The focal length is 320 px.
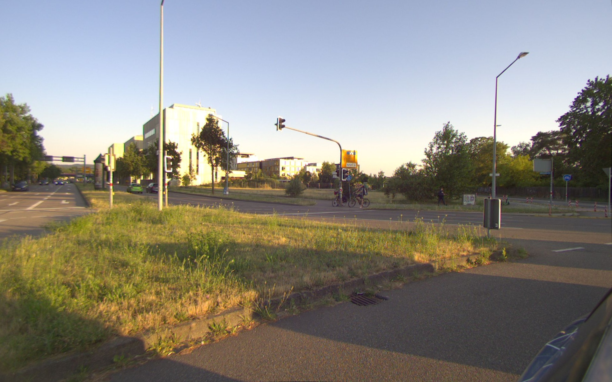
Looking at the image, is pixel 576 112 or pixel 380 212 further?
pixel 576 112

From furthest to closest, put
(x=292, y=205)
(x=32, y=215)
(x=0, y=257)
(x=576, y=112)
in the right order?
(x=576, y=112), (x=292, y=205), (x=32, y=215), (x=0, y=257)

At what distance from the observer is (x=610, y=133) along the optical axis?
5623cm

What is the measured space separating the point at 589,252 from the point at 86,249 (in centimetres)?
1106

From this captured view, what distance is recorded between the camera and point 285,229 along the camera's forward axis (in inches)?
355

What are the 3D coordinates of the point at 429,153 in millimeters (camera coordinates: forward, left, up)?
(31974, -12846, 3311)

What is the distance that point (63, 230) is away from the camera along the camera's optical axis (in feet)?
26.3

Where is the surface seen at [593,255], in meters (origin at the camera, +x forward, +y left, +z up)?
(7.23, -6.66, -1.49)

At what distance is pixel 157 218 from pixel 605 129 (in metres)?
72.0

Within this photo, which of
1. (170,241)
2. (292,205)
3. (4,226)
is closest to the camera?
(170,241)

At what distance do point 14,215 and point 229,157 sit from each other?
105 feet

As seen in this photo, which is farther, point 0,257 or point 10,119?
point 10,119

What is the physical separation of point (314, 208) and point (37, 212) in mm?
15933

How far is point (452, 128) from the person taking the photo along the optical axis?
102ft

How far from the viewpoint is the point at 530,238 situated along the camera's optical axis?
9.75 meters

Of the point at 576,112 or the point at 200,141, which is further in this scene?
the point at 576,112

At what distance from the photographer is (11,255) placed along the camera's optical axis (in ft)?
17.6

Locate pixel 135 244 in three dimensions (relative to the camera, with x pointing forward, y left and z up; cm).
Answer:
(656, 345, -115)

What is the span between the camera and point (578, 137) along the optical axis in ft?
176

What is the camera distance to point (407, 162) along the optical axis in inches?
1256

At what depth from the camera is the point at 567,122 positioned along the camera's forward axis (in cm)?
5791

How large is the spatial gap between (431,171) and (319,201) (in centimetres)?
1146

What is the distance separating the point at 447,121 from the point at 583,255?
26.2m
